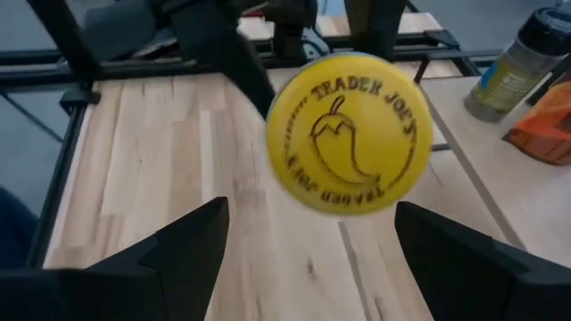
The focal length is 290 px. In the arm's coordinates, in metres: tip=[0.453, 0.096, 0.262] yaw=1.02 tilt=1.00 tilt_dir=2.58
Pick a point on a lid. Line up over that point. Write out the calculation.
Lid: pixel (350, 123)
Where the gripper would land: (314, 212)
Error right in the picture ~ 0.006 m
Error up in the picture ~ 0.007 m
Picture right, in the arm's axes = (cos(yaw), sin(yaw)) = (cos(1.02), sin(1.02)) = (0.523, 0.852)
Picture up, in the arm's axes = (-sin(yaw), cos(yaw)) = (-0.852, 0.523)
Move = error right * picture right + error up * picture up = 0.006 * (0.523, 0.852) + 0.007 * (-0.852, 0.523) = (-0.003, 0.009) m
Goal = tip + move = (0.453, 0.096) + (-0.003, 0.009) = (0.450, 0.105) m
Distance to move = sqrt((-0.003)**2 + 0.009**2) = 0.009 m
Lined up before the move (within 0.02 m)? 0.009 < 0.02, so yes
